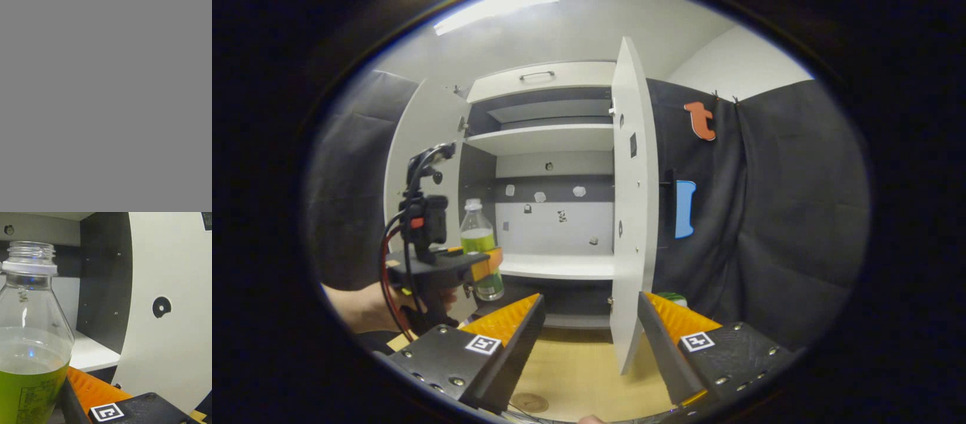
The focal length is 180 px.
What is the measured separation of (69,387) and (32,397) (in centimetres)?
2.8

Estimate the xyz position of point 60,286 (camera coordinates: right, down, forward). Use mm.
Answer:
(-148, -117, 570)

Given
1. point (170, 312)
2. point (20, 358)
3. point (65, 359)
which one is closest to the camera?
point (20, 358)

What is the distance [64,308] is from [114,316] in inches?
8.55

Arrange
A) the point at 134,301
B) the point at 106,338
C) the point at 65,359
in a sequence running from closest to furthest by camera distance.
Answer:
the point at 65,359 → the point at 134,301 → the point at 106,338

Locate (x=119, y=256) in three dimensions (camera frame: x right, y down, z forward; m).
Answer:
(0.043, -0.164, 0.424)

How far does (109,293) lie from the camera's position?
475 millimetres

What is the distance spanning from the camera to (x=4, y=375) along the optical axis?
76mm

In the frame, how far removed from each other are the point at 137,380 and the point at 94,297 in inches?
11.79

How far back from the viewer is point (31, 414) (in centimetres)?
9.7

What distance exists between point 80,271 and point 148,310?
0.344 m

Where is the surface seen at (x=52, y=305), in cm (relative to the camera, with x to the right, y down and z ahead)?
(-3.0, -0.8, 9.7)

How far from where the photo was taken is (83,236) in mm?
558

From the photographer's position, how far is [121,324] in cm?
43.8

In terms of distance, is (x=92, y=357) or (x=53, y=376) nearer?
(x=53, y=376)

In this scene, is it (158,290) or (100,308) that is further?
(100,308)

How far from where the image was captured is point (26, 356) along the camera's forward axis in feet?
0.268

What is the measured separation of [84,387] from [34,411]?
37 mm

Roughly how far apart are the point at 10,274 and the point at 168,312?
28.1 centimetres

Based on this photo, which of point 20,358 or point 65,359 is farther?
point 65,359

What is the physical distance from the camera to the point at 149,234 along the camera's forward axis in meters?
0.322

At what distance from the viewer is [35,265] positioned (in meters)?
0.083

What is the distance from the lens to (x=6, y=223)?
1.333ft
